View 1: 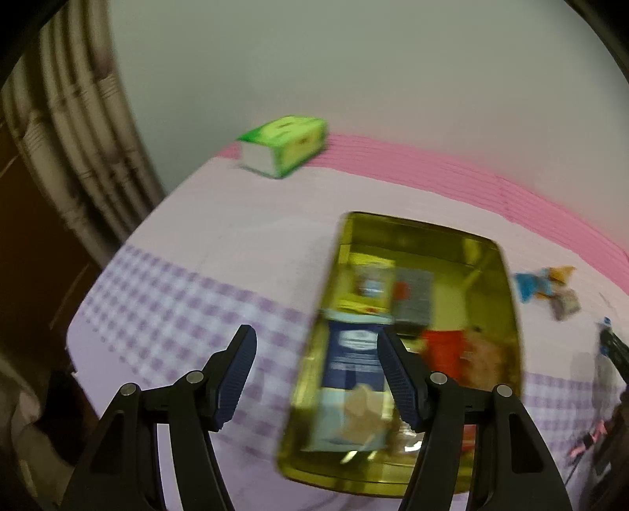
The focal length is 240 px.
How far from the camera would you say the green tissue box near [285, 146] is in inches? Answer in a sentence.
As far as I can tell, the green tissue box near [285, 146] is 12.8 inches from the camera.
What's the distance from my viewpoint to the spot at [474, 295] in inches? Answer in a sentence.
The distance between the camera and the spot at [474, 295] comes out to 8.7 inches.
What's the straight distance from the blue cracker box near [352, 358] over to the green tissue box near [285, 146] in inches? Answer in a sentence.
The vector from the blue cracker box near [352, 358] to the green tissue box near [285, 146] has a length of 11.8 inches.
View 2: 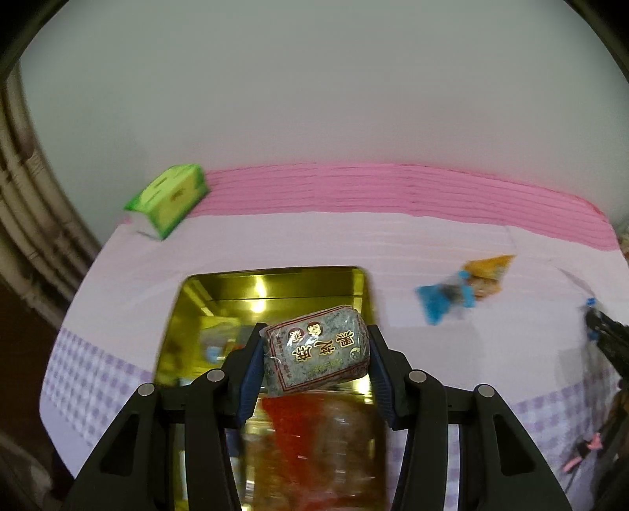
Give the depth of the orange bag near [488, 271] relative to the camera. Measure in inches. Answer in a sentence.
The z-distance from the camera to the orange bag near [488, 271] is 7.9 inches.
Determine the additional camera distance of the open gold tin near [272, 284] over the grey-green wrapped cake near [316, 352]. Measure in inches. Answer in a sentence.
Seen from the camera, the open gold tin near [272, 284] lies further off than the grey-green wrapped cake near [316, 352] by about 4.9 inches.
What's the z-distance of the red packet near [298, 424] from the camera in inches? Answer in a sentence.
From where the picture was taken, the red packet near [298, 424] is about 5.7 inches away.
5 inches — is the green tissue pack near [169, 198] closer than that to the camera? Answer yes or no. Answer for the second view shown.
no
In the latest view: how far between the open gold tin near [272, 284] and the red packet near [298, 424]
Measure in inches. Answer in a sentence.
As the crow flies, the open gold tin near [272, 284] to the red packet near [298, 424] is 5.0 inches.
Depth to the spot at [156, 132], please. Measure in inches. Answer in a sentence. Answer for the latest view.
The range from the camera to the spot at [156, 132] is 14.4 inches.
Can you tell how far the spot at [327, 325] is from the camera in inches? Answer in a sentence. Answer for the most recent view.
Relative to the camera, the spot at [327, 325] sits at a depth of 4.2 inches.
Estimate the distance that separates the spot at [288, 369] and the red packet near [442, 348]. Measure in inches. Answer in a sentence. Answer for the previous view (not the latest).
Taking depth into account, the spot at [288, 369] and the red packet near [442, 348] are 5.0 inches apart.
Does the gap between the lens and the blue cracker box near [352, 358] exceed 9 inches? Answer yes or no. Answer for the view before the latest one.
no
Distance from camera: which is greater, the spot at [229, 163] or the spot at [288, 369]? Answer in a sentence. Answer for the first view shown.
Comparing the spot at [229, 163] with the spot at [288, 369], the object at greater depth is the spot at [229, 163].
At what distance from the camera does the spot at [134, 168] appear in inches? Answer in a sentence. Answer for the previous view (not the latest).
Along the camera's viewing axis, the spot at [134, 168] is 26.1 inches out.
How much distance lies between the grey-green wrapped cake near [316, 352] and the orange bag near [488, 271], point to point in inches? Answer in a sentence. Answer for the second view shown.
The straight-line distance between the grey-green wrapped cake near [316, 352] and the orange bag near [488, 271] is 8.0 inches.
